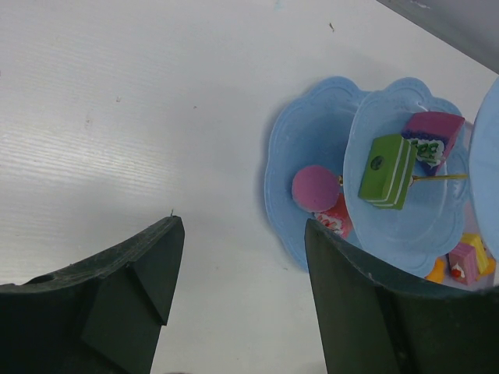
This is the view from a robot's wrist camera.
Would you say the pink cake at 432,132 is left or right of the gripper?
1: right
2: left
1
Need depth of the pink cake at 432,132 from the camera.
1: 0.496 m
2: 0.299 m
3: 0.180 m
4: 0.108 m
2
